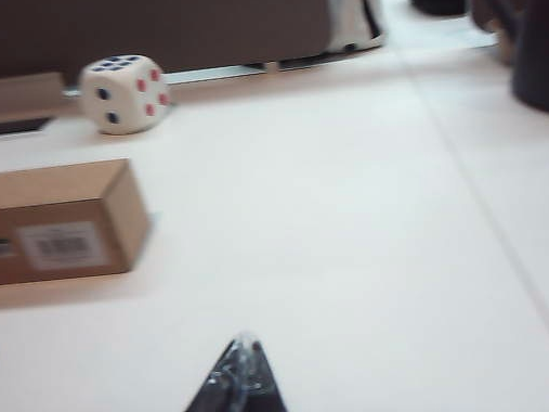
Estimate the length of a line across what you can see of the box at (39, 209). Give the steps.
Real size ≈ 9.1 cm
Opposite edges: (36, 168), (46, 280)
Size in pixels = √((46 - 36)² + (280 - 168)²) = 112 px
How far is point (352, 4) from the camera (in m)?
0.752
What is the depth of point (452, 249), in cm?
34.8
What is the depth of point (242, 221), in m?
0.418
